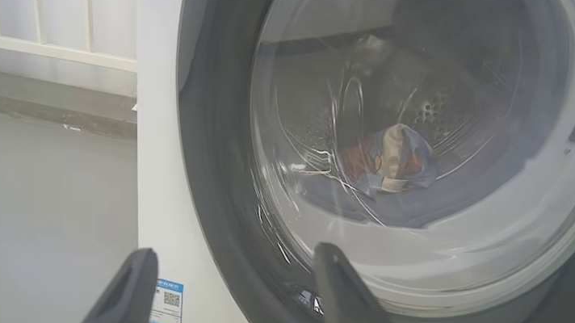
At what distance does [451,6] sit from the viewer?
425 mm

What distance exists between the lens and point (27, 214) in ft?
2.840

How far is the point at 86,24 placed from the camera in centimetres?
127.7

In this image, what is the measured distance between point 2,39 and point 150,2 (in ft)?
4.046

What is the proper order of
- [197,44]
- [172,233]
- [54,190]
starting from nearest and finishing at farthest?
1. [197,44]
2. [172,233]
3. [54,190]

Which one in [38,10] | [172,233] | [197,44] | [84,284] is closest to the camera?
[197,44]

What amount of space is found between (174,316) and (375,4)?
518mm

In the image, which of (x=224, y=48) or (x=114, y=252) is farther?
(x=114, y=252)

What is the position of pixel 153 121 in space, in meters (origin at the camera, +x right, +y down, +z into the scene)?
(-0.163, -0.049, 0.480)

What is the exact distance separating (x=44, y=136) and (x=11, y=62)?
37.7cm

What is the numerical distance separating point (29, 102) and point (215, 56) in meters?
1.171

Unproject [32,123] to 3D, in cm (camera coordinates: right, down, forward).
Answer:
(-88.5, -13.5, 131.6)

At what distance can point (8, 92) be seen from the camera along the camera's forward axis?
130.2 cm

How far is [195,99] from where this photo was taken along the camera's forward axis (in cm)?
43.6

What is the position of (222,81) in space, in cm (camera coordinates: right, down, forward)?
(-7.0, -8.5, 43.7)

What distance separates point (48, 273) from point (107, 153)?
58.1 cm

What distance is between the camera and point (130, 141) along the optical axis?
1304 mm

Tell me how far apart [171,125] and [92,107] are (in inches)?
39.15

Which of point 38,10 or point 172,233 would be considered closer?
point 172,233

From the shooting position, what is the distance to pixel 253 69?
1.441 feet

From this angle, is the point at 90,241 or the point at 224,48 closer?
the point at 224,48

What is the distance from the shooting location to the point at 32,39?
4.303ft

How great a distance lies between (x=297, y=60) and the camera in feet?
1.484
